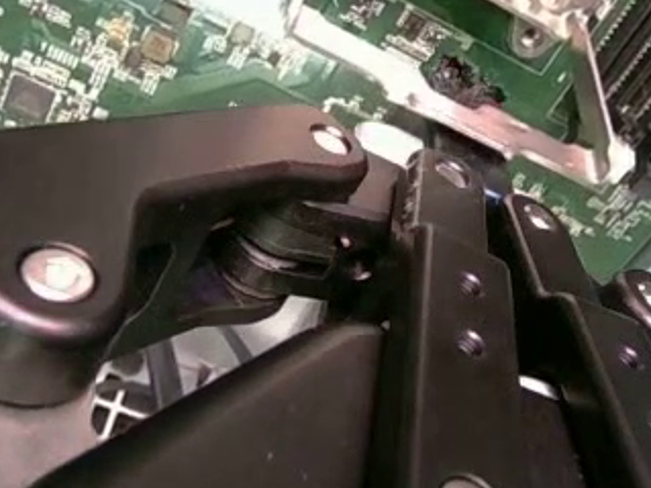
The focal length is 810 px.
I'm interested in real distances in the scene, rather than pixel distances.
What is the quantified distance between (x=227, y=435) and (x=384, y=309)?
33mm

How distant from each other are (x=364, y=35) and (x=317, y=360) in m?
0.122

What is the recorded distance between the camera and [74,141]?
88mm

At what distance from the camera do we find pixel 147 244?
3.55 inches

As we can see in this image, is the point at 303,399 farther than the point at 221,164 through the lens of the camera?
No

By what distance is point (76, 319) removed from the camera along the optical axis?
69mm

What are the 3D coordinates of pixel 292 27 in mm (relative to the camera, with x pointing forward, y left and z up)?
(183, 7, 50)

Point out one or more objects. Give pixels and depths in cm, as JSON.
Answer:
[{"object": "silver locking lever", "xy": [421, 84], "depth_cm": 16.1}]

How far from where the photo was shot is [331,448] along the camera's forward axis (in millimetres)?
74

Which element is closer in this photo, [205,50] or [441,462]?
[441,462]

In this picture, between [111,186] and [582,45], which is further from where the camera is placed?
[582,45]

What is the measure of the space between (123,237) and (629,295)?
0.250ft

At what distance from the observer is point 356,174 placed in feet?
0.375

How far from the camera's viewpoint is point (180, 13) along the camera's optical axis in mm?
187

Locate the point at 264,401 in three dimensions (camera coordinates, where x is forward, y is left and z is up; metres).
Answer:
(0.075, 0.005, -0.014)

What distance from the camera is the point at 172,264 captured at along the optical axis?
0.101m

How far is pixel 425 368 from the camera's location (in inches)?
3.06
